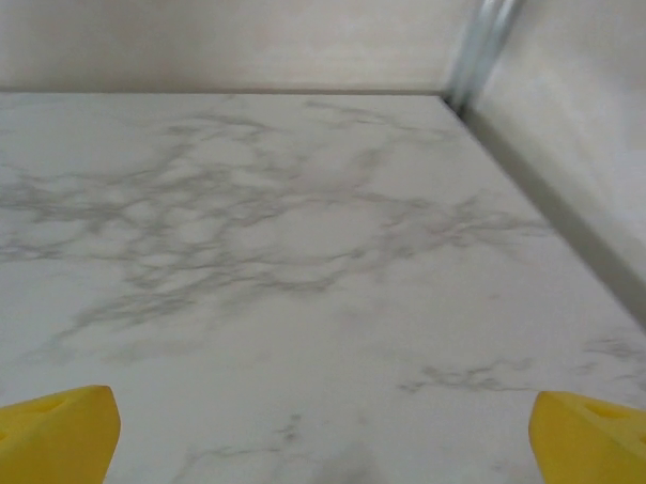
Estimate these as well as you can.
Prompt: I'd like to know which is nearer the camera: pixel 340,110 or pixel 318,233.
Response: pixel 318,233

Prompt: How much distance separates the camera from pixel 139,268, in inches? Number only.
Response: 10.7

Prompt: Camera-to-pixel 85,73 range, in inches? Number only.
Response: 15.6

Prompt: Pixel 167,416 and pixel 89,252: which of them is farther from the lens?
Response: pixel 89,252

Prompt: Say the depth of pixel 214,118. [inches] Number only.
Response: 16.0

